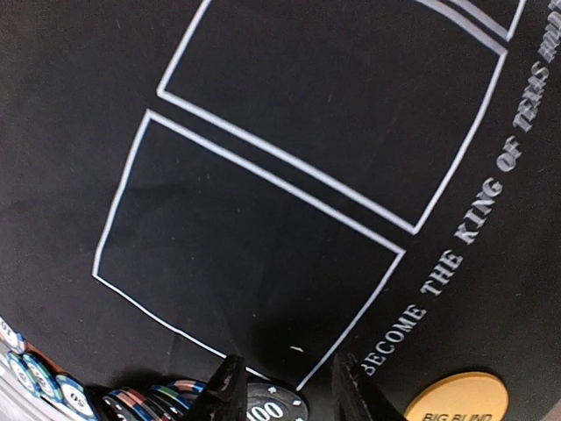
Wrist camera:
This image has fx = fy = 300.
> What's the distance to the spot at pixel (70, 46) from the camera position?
From the viewpoint of this photo, the spot at pixel (70, 46) is 8.6 centimeters away.
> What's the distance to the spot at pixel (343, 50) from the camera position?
From the viewpoint of this photo, the spot at pixel (343, 50) is 7.9 centimeters away.
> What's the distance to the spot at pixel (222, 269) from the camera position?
From the viewpoint of this photo, the spot at pixel (222, 269) is 9.6 centimeters away.
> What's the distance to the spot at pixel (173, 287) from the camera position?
From the viewpoint of this photo, the spot at pixel (173, 287) is 9.9 centimeters away.
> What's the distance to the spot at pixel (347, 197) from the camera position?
From the viewpoint of this photo, the spot at pixel (347, 197) is 8.7 centimeters away.
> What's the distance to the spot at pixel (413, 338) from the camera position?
From the viewpoint of this photo, the spot at pixel (413, 338) is 9.2 centimeters away.
